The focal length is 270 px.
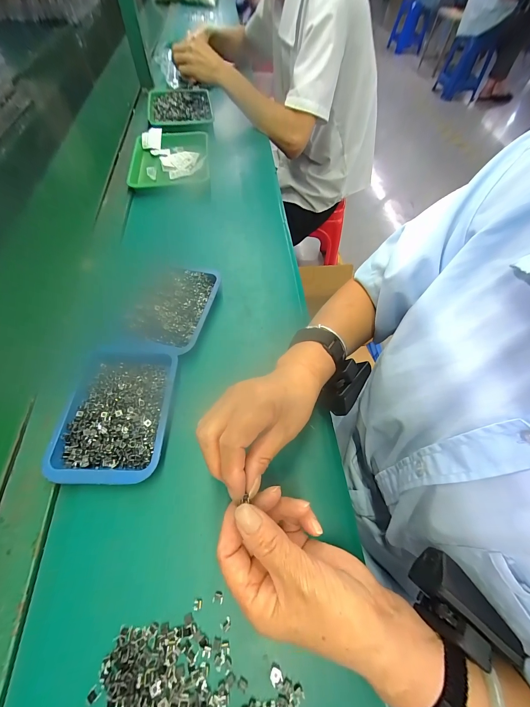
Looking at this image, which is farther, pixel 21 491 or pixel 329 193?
pixel 329 193

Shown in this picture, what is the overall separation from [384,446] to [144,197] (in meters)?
0.61

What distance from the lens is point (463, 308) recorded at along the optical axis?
213mm

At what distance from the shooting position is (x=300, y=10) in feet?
2.13

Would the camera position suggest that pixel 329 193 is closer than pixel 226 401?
No

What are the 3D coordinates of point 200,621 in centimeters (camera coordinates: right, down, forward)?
(-5.6, 23.1, 23.3)

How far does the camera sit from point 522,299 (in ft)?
0.57

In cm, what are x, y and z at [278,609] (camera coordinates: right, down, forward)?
(0.8, 15.6, 16.5)

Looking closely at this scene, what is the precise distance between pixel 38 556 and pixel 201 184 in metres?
0.62

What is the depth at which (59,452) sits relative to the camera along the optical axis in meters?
0.29

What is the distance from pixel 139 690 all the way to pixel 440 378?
33.7cm

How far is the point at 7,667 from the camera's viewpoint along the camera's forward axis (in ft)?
0.70

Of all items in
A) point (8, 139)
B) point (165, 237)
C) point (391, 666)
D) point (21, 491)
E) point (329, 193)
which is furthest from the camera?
point (329, 193)

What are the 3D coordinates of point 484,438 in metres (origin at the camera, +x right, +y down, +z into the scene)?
(0.144, 0.055, 0.177)

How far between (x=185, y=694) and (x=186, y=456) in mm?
184

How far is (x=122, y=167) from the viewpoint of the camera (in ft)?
2.21

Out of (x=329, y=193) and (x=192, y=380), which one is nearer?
(x=192, y=380)

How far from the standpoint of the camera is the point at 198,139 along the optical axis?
0.66m

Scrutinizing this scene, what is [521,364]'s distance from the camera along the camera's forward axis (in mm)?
166

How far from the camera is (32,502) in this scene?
0.27 meters

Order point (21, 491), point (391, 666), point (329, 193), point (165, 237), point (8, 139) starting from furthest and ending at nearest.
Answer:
point (329, 193)
point (8, 139)
point (165, 237)
point (21, 491)
point (391, 666)

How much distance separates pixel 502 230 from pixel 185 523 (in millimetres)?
382

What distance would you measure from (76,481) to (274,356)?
260 millimetres
